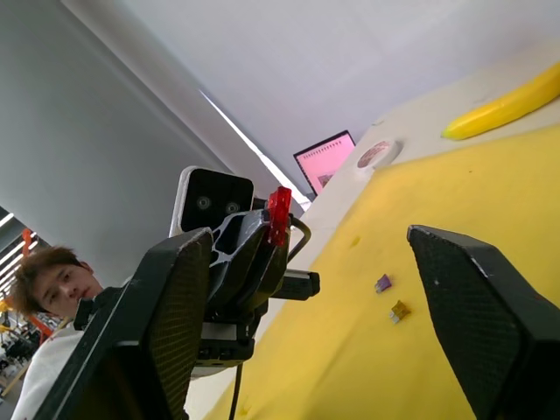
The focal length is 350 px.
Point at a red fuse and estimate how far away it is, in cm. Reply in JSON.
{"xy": [280, 213], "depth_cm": 12.4}
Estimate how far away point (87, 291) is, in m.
1.02
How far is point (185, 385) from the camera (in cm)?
7.6
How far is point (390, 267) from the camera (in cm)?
39.5
